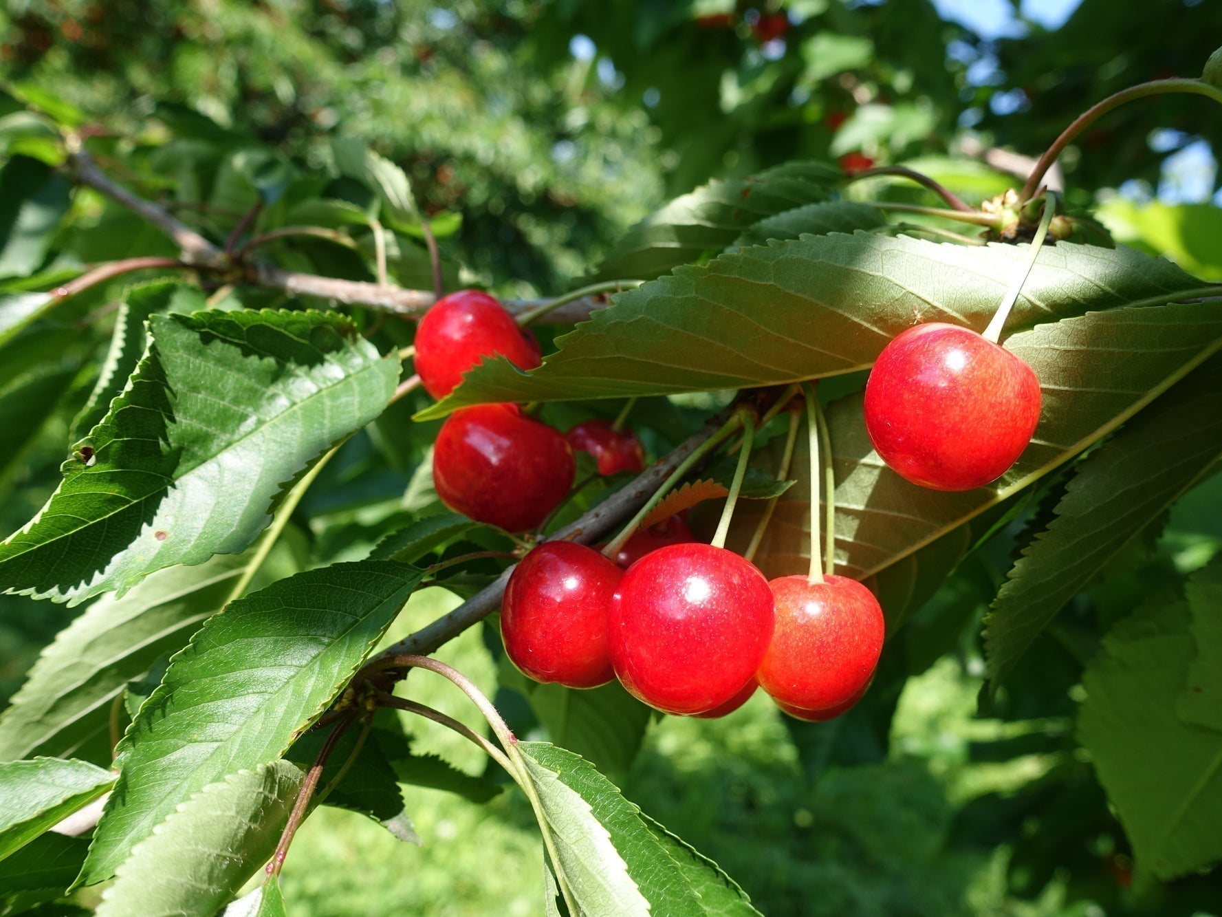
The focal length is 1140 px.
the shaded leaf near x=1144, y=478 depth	6.2 in
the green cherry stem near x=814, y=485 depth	6.2 in
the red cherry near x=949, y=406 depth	5.2 in
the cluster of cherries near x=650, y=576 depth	5.6 in
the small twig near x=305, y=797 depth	5.9 in
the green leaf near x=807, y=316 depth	6.0 in
